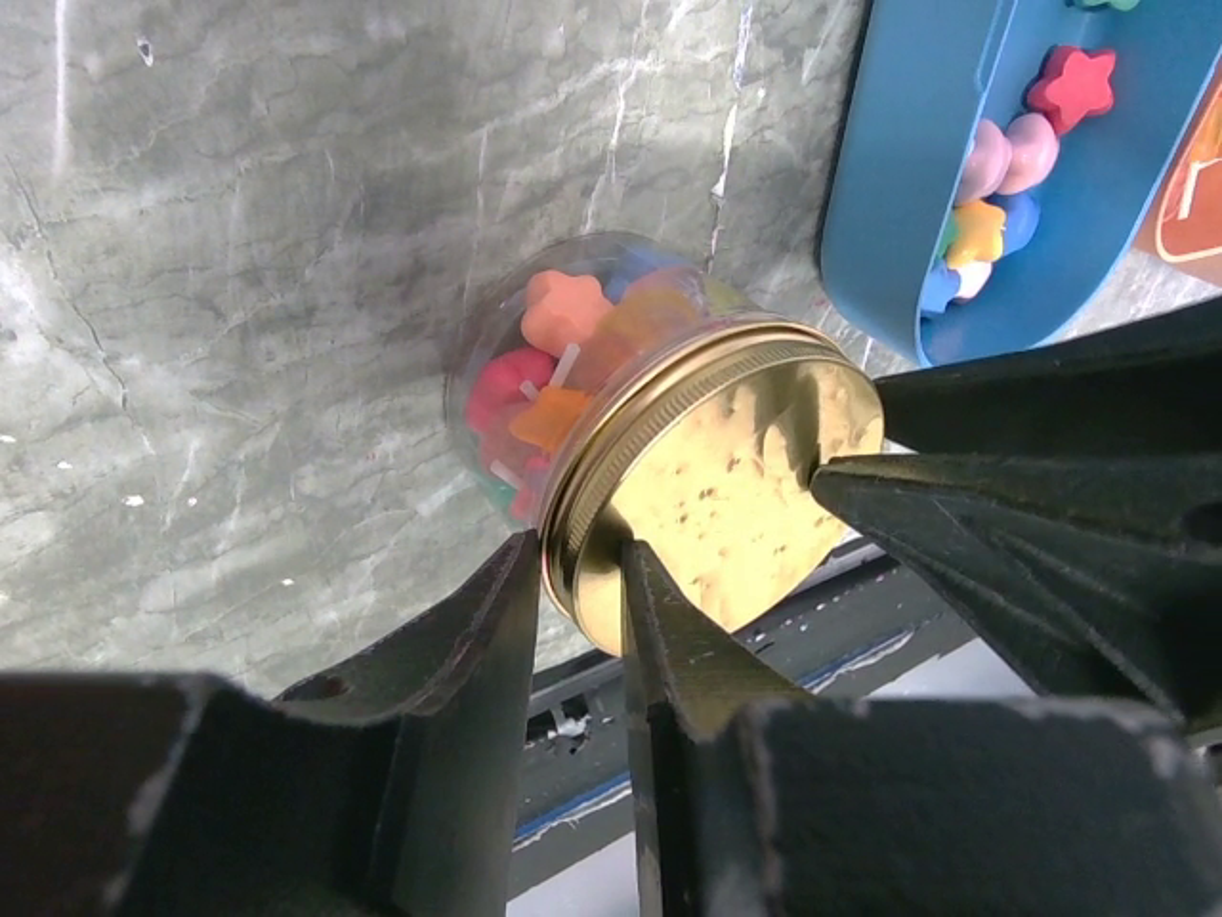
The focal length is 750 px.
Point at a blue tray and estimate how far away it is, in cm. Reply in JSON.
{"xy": [948, 65], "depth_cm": 16.8}
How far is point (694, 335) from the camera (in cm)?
14.4
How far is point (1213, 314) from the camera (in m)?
0.128
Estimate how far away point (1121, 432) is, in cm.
14.4
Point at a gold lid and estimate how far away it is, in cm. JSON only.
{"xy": [697, 467], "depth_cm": 14.6}
